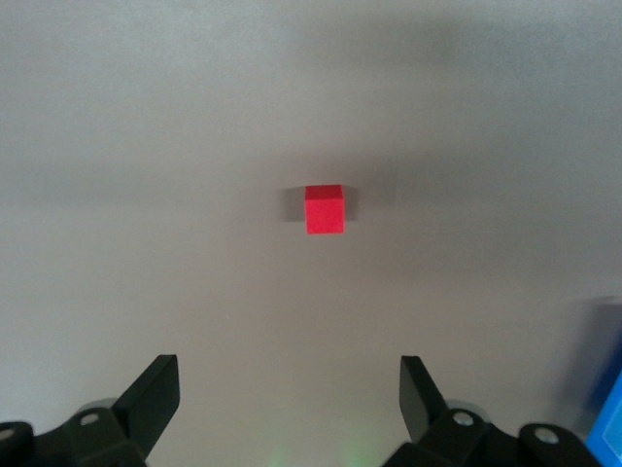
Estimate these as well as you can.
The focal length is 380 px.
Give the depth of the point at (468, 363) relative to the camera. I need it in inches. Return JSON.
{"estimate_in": 18.5}
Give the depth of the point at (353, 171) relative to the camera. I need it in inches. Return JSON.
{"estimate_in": 13.9}
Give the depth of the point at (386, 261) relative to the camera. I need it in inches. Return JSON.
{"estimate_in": 15.7}
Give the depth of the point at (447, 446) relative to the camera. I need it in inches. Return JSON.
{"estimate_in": 3.7}
